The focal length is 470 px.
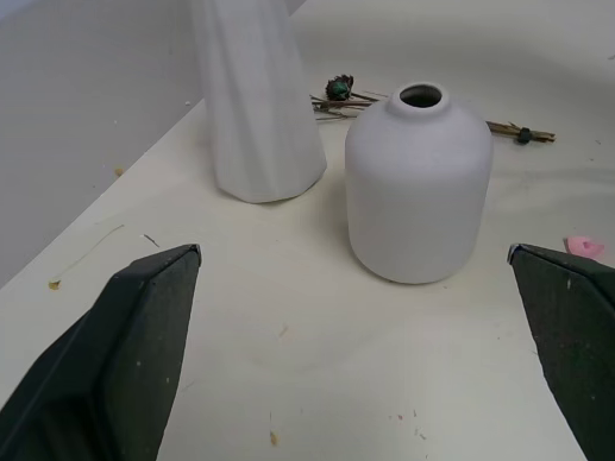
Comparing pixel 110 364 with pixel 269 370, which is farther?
pixel 269 370

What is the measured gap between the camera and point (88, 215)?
0.310m

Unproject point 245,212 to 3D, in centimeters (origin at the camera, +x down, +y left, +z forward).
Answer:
(-1.1, 3.8, 29.3)

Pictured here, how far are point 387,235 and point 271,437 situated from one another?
0.102 m

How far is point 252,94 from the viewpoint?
24.2 cm

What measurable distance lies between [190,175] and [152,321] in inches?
10.08

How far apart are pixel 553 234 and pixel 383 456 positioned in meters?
0.157

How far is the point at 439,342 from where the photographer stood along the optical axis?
222mm

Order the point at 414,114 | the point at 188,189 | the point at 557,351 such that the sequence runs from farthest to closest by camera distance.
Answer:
the point at 188,189 → the point at 414,114 → the point at 557,351

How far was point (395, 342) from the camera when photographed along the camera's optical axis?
22.5 cm

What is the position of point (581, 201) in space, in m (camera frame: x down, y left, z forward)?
(-0.017, -0.163, 0.276)

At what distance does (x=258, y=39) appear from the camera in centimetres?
22.6

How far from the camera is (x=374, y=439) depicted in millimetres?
195

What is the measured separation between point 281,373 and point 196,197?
0.137 metres

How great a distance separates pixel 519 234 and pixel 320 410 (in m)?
0.149

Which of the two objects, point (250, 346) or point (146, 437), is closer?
point (146, 437)

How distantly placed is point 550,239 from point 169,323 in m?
0.236

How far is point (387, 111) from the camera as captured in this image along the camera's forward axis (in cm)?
19.8

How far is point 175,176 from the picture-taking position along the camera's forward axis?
1.056ft

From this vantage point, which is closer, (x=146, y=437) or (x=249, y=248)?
(x=146, y=437)

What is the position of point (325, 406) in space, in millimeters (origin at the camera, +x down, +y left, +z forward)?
(78, -8, 207)

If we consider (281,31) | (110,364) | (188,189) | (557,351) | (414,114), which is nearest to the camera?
(110,364)

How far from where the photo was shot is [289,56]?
0.791 ft
